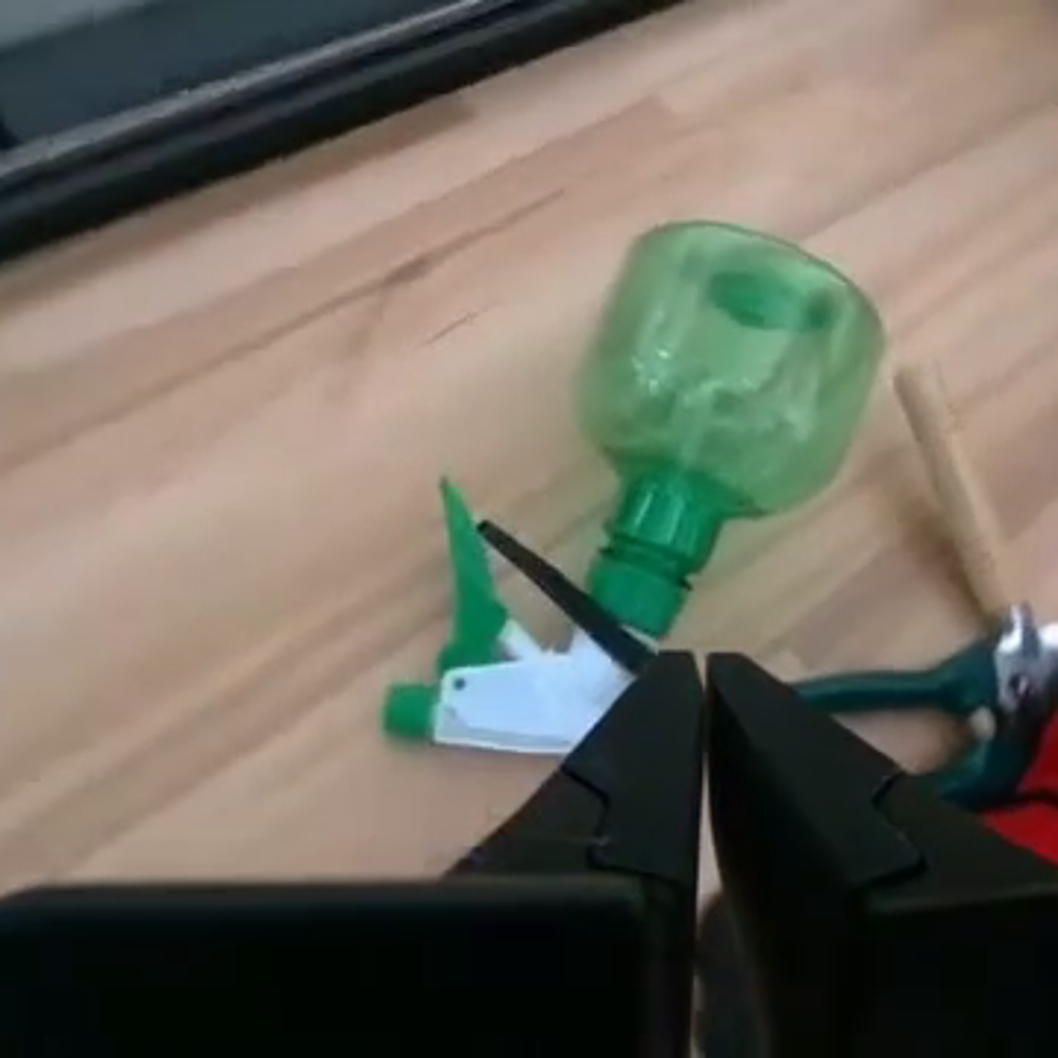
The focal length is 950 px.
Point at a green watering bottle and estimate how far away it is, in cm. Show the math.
Pixel: (733, 362)
Endpoints: (628, 625), (781, 243)
Size in pixels = √((781 - 628)² + (625 - 243)²) = 412 px
Actual size ≈ 11.9 cm
Distance = focal length · actual size / size in pixels = 950 · 11.9 / 412 = 27.4 cm
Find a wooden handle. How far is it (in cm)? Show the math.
Pixel: (968, 504)
Endpoints: (915, 368), (1006, 614)
Size in pixels = √((1006 - 915)² + (614 - 368)²) = 262 px
Actual size ≈ 9.1 cm
Distance = focal length · actual size / size in pixels = 950 · 9.1 / 262 = 33.0 cm
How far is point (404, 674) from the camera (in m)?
0.28
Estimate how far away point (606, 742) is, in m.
0.08
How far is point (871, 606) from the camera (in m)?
0.33
